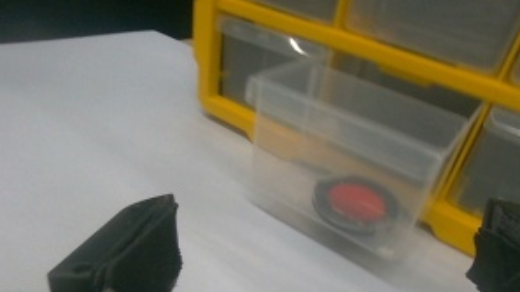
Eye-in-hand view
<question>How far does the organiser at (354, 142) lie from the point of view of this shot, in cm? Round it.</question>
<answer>I'd estimate 20 centimeters.</answer>
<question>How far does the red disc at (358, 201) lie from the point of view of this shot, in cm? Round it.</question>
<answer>I'd estimate 23 centimeters.</answer>
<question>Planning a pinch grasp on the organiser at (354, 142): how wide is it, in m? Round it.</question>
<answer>I'd put it at 0.11 meters.</answer>
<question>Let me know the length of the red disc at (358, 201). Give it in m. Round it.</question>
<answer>My estimate is 0.03 meters.</answer>
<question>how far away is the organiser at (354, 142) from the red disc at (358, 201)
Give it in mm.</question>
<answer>Approximately 43 millimeters.</answer>
